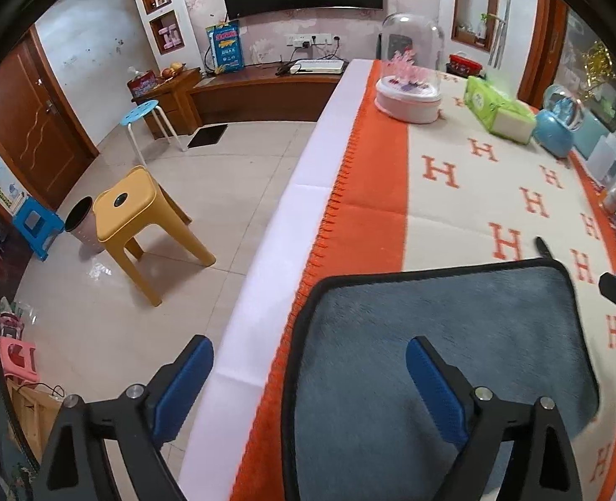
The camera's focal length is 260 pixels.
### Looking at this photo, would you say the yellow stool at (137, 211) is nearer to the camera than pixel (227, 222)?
Yes.

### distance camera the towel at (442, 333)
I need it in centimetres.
16.2 centimetres.

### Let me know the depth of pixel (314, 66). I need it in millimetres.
1380 millimetres.

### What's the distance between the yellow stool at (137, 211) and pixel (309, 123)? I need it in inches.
52.0 inches.

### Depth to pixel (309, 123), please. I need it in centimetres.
165.1 centimetres.

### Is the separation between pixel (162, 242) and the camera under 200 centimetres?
Yes.

